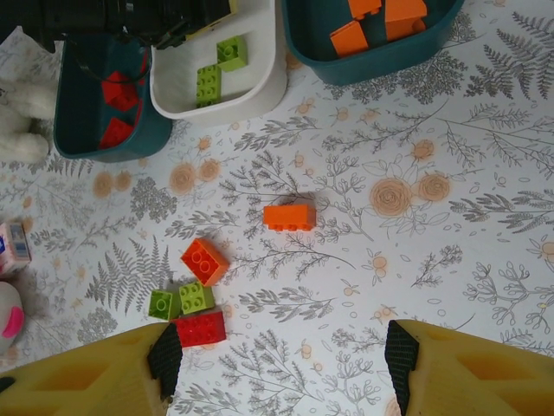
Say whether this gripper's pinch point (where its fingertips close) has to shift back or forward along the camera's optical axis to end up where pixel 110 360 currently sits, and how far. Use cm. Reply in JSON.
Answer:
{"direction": "back", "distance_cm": 2.5}

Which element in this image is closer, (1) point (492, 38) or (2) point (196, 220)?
(1) point (492, 38)

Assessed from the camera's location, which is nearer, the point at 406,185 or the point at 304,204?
the point at 406,185

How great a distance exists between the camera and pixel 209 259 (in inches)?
15.03

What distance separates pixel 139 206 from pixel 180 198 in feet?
0.227

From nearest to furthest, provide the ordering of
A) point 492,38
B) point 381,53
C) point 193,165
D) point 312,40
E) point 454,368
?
1. point 454,368
2. point 381,53
3. point 492,38
4. point 312,40
5. point 193,165

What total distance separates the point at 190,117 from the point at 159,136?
90 mm

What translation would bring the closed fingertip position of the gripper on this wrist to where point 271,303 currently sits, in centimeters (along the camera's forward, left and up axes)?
(27.4, 1.0, -6.8)

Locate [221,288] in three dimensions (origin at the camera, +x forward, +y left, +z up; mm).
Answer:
(393, 68, -93)

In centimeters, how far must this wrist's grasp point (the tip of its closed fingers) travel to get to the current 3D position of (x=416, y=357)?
3.5

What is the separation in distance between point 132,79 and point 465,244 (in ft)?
1.616

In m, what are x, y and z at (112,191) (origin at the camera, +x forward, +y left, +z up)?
(0.488, 0.242, 0.024)

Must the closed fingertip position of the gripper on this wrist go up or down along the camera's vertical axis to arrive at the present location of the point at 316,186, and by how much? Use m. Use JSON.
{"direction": "up", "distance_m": 0.058}

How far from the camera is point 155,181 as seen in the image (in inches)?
18.08

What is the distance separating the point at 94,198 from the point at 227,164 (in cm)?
23.0

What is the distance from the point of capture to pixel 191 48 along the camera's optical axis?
46.2 centimetres

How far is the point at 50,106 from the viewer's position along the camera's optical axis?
1.769ft

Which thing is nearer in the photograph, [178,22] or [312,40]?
[178,22]

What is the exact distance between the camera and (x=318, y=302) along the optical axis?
347mm

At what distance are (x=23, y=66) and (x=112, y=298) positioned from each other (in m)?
0.502

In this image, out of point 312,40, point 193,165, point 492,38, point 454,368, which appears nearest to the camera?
point 454,368

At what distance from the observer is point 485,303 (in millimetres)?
291

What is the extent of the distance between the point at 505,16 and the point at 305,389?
41.3 cm

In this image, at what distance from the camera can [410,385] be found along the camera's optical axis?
0.079 m

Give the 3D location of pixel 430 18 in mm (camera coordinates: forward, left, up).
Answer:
(343, -155, 194)

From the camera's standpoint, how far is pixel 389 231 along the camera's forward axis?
13.04 inches

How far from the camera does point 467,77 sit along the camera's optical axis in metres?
0.326
